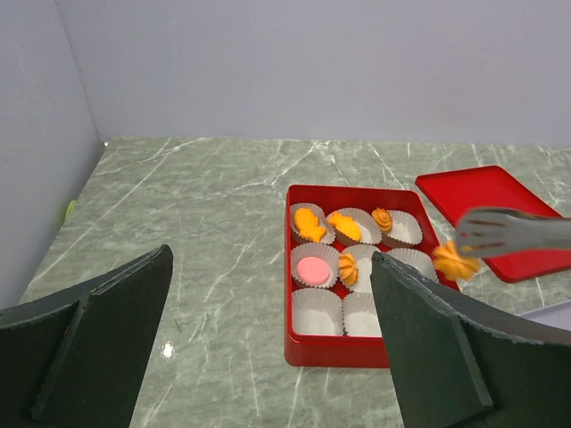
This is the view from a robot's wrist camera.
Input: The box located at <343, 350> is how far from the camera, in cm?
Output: About 36.0 cm.
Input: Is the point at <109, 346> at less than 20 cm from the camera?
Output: Yes.
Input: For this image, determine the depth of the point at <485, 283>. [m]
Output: About 0.486 m.
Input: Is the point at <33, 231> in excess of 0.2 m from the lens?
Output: Yes.
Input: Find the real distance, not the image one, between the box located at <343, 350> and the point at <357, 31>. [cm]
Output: About 53.7 cm.
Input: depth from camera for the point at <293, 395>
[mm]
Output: About 363 mm.
